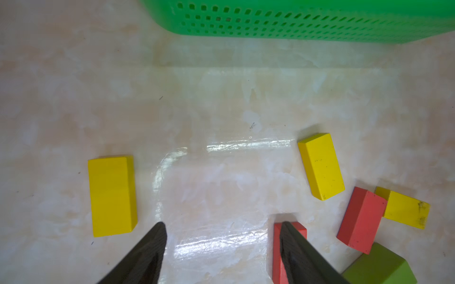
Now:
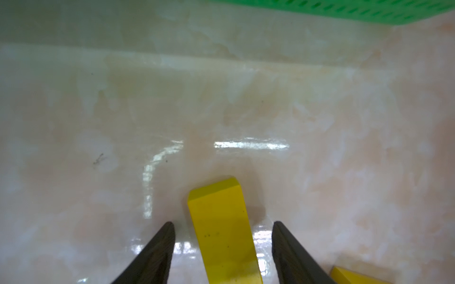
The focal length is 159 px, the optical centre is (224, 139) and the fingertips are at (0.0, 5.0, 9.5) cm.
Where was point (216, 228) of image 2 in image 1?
[320, 156]
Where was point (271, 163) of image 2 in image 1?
[338, 124]
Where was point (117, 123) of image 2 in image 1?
[260, 106]
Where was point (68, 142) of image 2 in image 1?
[237, 117]
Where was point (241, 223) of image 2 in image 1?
[332, 154]
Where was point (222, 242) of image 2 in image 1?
[323, 164]
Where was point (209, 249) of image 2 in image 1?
[317, 168]
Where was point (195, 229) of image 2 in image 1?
[309, 158]
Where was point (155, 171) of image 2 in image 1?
[279, 131]
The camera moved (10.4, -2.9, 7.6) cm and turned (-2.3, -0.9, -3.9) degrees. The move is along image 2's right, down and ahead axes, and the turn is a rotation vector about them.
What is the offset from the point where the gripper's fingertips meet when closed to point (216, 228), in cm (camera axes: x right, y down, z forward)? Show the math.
Same point in image 1: (320, 156)
Lens distortion: small
With the camera's turn undone = (320, 156) rotated by (2.3, 0.9, 3.9) degrees = (322, 156)
Parallax in x = 322 - 216 = 106 px
Pixels from centre = 322 - 224 = 98 px
Depth = (focal length · move right - pixels from centre · move ahead) / parallax = (159 · 10.4 - 98 · 7.6) / 106 = (1653.6 - 744.8) / 106 = 908.8 / 106 = 8.6 cm
Right of the camera ≈ -0.4 cm
Down from the camera ≈ 4.5 cm
Offset = (right, down, depth) - fingertips = (-0.4, 4.5, 8.6) - (0.0, 5.0, 9.5) = (-0.4, -0.5, -0.9) cm
Between the fingers? yes
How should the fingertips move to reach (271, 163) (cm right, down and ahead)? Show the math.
Same point in image 1: (338, 124)
Lens distortion: small
With the camera's turn undone = (338, 124) rotated by (2.3, 0.9, 3.9) degrees = (343, 125)
Parallax in x = 343 - 271 = 72 px
Pixels from centre = 343 - 224 = 119 px
Depth = (focal length · move right - pixels from centre · move ahead) / parallax = (159 · 10.4 - 119 · 7.6) / 72 = (1653.6 - 904.4) / 72 = 749.2 / 72 = 10.4 cm
Right of the camera = (x - centre x) · depth / focal length = (271 - 224) · 10.4 / 159 = 3.1 cm
Down from the camera = (y - centre y) · depth / focal length = (163 - 139) · 10.4 / 159 = 1.6 cm
Offset = (right, down, depth) - fingertips = (3.1, 1.6, 10.4) - (0.0, 5.0, 9.5) = (3.1, -3.4, 0.9) cm
Between the fingers? no
